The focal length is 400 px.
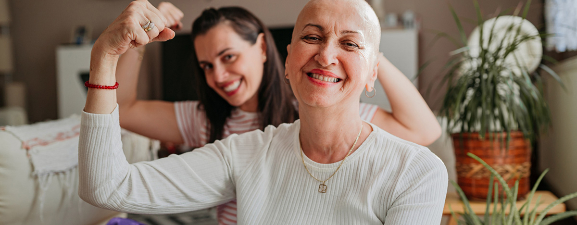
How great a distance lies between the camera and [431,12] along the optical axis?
3.85 m

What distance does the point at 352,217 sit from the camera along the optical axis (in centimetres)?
76

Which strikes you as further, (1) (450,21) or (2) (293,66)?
(1) (450,21)

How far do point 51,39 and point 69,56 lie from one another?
667 mm

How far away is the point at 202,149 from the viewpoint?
917mm

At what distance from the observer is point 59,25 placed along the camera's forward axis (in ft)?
14.9

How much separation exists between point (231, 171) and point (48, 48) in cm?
469

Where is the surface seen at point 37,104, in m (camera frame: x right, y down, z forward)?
(-2.99, -0.10, 4.76)

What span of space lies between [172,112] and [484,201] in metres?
1.25

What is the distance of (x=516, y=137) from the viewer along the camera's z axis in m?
1.58

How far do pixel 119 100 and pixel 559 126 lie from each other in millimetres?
2326

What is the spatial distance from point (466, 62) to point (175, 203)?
4.84 ft

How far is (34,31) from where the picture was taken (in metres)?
4.62

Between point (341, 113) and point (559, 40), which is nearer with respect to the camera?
point (341, 113)

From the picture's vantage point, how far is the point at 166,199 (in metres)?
0.84

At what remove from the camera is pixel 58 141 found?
3.68ft

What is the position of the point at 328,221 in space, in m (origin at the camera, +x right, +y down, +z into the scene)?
(0.08, 0.21, 0.77)

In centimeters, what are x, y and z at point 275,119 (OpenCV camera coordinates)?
(-4, 2, 121)

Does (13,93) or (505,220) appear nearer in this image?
(505,220)

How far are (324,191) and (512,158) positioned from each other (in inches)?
43.8

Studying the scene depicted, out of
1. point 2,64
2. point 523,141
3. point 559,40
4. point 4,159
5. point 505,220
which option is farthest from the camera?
point 2,64

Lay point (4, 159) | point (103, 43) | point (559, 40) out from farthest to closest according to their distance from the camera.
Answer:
point (559, 40), point (4, 159), point (103, 43)

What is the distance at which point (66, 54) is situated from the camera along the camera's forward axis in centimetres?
419
